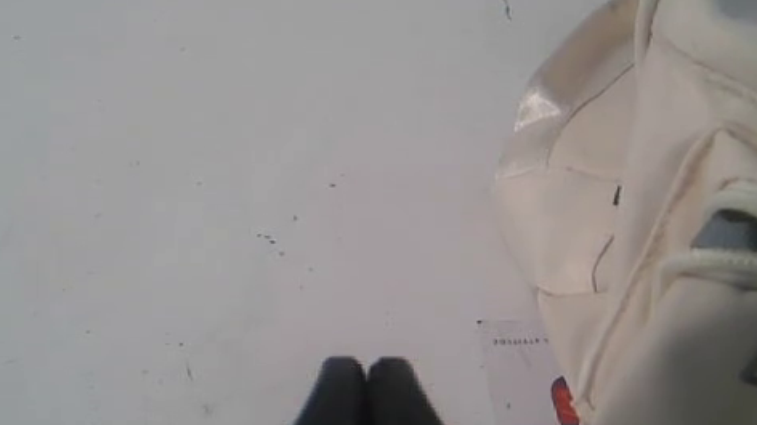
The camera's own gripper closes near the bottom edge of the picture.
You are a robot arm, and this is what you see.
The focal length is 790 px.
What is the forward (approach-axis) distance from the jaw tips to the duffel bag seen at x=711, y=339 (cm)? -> 3.0cm
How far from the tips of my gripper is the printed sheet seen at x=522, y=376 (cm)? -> 16.6cm
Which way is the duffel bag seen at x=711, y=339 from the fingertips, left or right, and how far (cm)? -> 6.5cm right
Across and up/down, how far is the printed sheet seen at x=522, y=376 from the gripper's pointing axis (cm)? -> 5.6cm right, 7.9cm down
